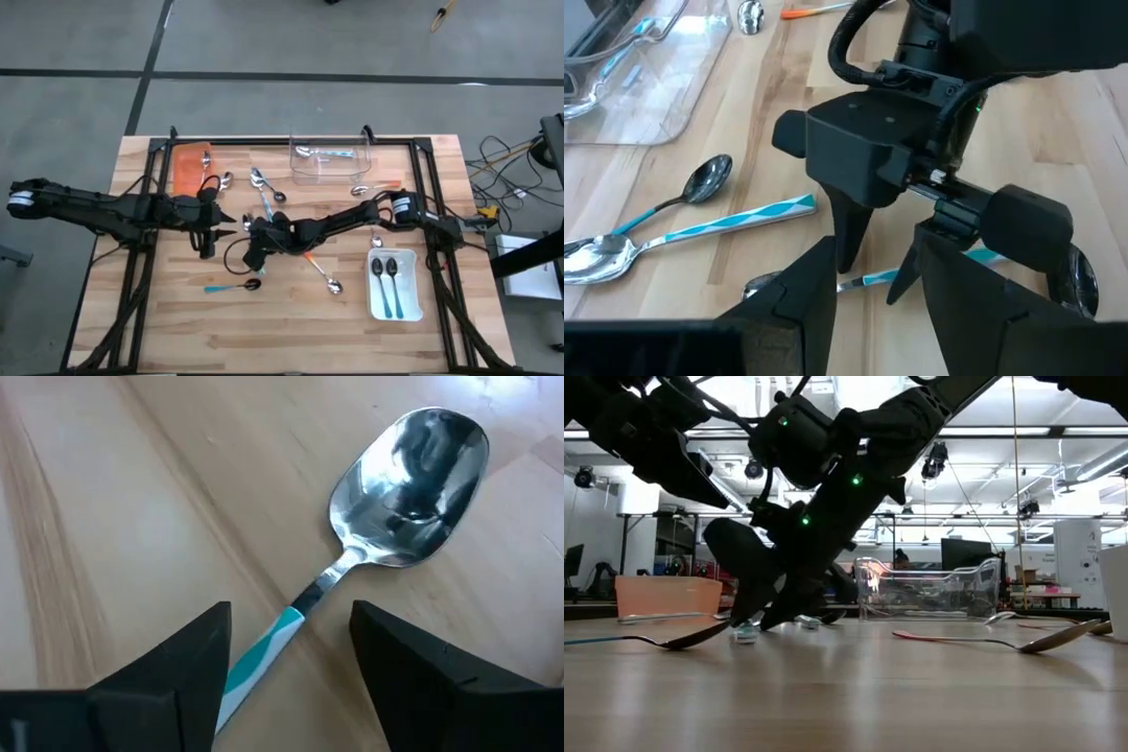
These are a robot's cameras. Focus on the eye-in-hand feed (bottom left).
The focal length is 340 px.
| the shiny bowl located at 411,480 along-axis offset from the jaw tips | 0.6 cm |
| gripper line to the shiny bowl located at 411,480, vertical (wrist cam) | up: 4.3 cm |
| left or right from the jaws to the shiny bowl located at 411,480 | right |
